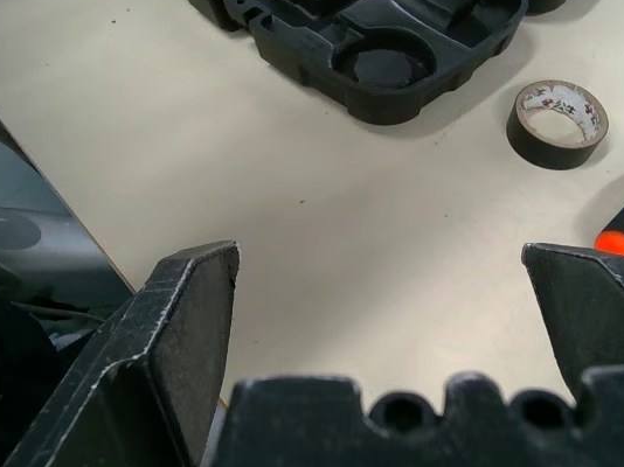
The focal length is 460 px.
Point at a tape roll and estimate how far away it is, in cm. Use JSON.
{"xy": [564, 98], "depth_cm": 26.2}
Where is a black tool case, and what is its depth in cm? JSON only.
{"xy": [386, 37], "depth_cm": 27.7}
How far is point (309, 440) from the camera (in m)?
0.05
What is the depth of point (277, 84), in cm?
27.6
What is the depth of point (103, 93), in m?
0.27
